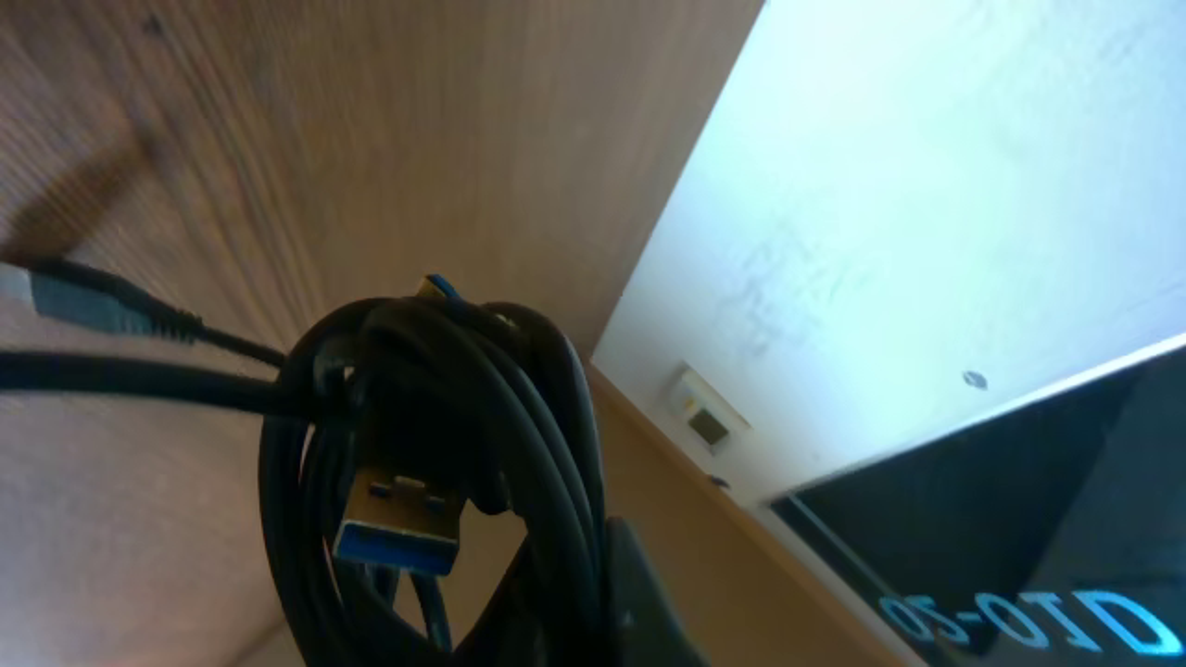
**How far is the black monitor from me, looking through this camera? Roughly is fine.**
I'd estimate 622 mm.

